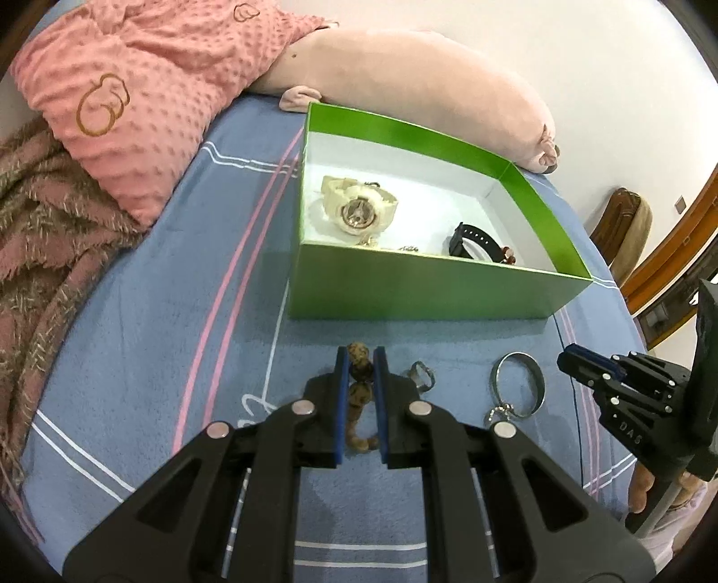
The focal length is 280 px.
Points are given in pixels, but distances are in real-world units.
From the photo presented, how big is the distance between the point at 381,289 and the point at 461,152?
24.5 cm

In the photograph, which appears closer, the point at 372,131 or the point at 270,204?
the point at 270,204

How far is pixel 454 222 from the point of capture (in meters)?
0.299

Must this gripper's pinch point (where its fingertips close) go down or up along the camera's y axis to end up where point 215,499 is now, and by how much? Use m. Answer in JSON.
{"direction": "down", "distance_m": 0.017}

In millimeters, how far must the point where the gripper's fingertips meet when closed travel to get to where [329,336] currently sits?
51

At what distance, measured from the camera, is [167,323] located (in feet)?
0.481

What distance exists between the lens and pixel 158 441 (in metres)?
0.105

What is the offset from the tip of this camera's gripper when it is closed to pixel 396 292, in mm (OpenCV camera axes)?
(23, -30, 36)

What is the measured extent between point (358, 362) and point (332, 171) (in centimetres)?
23.0

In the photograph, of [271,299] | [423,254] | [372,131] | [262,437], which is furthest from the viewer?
[372,131]

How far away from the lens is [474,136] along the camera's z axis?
0.435 meters

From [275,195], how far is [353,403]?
0.665 ft

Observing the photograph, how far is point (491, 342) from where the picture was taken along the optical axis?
21.4 centimetres

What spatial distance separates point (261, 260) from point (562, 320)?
1.081 ft

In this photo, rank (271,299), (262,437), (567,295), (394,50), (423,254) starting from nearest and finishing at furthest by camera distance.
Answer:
(262,437) → (423,254) → (271,299) → (567,295) → (394,50)

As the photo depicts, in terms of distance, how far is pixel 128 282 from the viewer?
15.0 centimetres

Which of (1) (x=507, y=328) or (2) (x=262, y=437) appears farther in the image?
(1) (x=507, y=328)

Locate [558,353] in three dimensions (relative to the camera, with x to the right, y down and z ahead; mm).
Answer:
(212, 72, 231)

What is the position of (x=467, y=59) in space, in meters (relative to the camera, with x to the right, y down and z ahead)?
(0.202, -0.421, 0.355)

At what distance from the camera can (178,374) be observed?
132 mm

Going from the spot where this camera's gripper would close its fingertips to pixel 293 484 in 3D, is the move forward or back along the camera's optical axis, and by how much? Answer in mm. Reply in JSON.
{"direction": "back", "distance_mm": 78}

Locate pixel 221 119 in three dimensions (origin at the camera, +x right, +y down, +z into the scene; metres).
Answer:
(-0.192, -0.233, 0.300)

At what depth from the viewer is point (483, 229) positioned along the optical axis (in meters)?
0.311

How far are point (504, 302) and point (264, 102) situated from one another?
0.467 metres

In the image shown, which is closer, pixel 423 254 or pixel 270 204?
pixel 423 254

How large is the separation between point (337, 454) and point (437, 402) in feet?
0.406

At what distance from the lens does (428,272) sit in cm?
15.3
